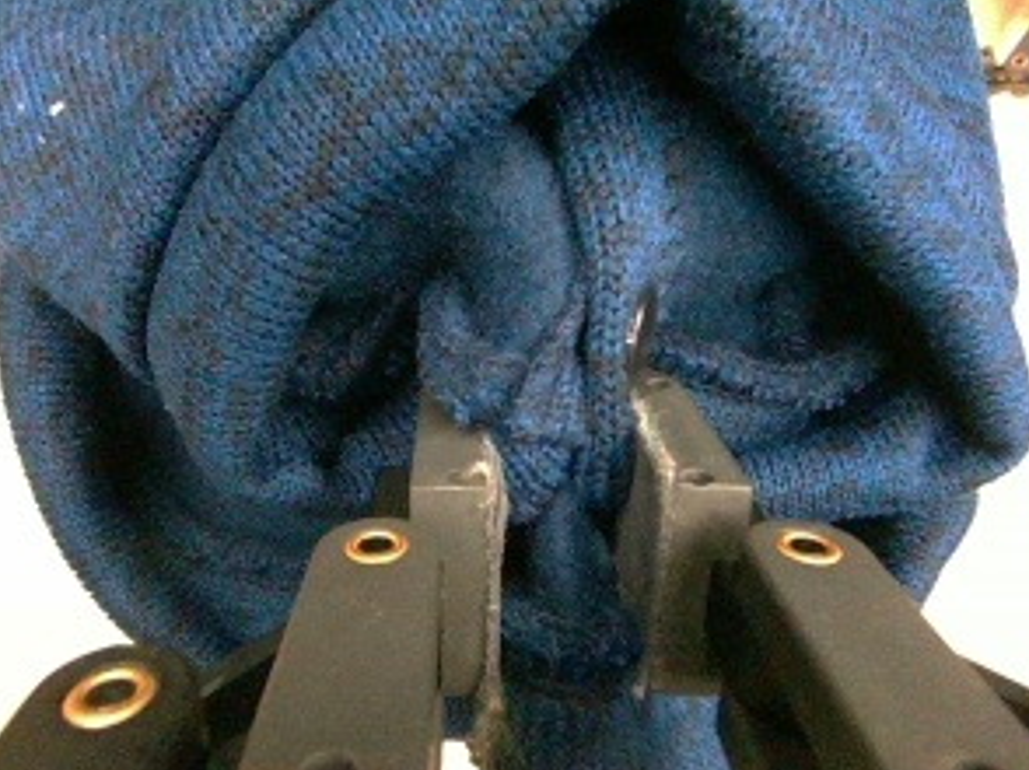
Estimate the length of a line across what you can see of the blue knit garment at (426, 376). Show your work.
Actual span: about 12.6 cm
Edges: (5, 376), (1023, 376)
Span in the image = 1023 - 5 = 1018 px
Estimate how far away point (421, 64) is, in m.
0.067
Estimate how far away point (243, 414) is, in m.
0.086
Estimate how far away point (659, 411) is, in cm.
8.7
